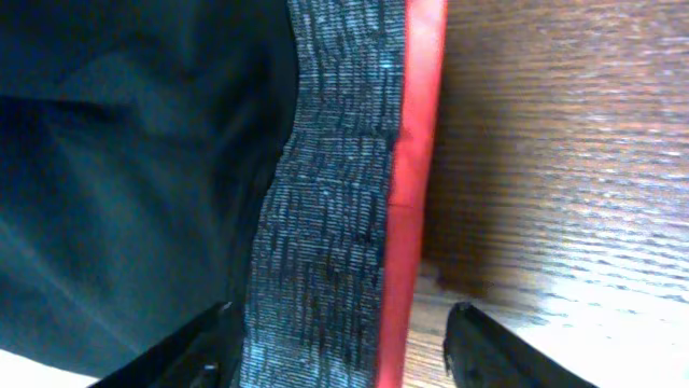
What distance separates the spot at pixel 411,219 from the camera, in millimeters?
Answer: Roughly 89mm.
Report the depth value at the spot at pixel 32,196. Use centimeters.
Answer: 16.9cm from the camera.
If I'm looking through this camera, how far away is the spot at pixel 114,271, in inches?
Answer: That's 5.9in.
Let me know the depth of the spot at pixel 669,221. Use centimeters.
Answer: Close to 8.7cm.
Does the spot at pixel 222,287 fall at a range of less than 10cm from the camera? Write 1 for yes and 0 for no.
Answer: 0
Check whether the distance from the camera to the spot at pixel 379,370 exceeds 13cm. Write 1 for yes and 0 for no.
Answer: 0
